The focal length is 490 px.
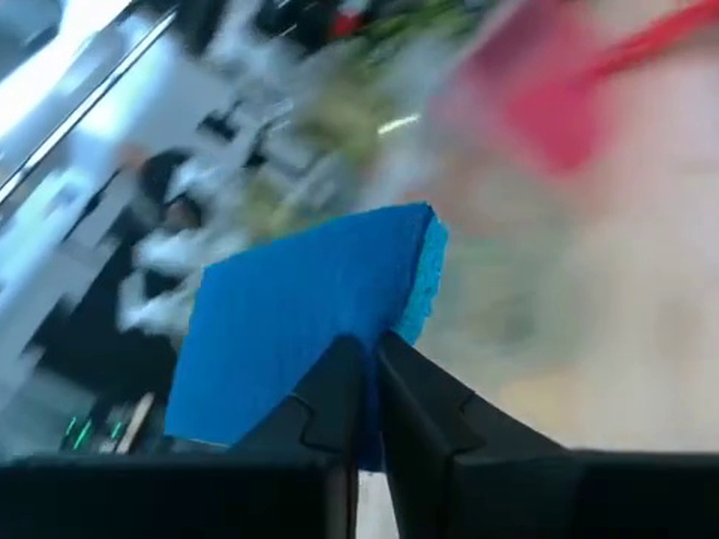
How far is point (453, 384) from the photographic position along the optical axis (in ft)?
0.257

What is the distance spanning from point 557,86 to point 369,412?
0.335 m

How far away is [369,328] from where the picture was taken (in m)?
0.110

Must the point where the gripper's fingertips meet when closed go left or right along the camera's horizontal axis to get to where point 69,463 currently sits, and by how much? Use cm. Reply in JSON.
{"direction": "left", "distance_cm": 2.3}

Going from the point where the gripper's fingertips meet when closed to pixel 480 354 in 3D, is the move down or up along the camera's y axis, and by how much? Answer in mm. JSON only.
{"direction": "down", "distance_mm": 37}

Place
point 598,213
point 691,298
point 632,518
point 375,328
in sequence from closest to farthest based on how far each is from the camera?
point 632,518, point 375,328, point 691,298, point 598,213

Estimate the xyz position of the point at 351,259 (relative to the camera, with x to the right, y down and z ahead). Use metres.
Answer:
(-0.002, -0.003, 0.126)

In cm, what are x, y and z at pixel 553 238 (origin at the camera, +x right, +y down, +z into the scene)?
(12.7, -2.0, 33.0)

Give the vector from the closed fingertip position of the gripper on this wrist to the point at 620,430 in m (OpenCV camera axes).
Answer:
(0.114, 0.051, 0.112)

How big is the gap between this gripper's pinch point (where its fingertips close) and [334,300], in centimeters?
2.0

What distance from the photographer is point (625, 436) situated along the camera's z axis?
0.219 metres

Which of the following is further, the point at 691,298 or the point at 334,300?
the point at 691,298

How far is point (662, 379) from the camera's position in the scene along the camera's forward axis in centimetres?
21.8

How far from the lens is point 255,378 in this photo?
0.127 meters

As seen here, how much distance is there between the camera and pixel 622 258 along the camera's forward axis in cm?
27.3

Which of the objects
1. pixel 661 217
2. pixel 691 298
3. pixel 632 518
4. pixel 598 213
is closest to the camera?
pixel 632 518

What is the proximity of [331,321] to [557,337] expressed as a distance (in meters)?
0.203

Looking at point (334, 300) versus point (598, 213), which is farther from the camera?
point (598, 213)

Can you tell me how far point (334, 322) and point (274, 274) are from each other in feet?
0.109

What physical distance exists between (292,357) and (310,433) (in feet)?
0.198

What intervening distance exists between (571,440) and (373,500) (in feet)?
0.532

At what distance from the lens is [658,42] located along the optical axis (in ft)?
1.084

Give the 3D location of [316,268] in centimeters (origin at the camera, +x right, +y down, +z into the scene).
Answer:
(-1.2, 0.0, 13.3)

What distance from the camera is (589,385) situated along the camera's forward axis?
24.9cm

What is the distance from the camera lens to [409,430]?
2.83 inches

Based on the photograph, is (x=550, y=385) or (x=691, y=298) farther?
(x=550, y=385)

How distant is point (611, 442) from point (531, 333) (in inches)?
3.49
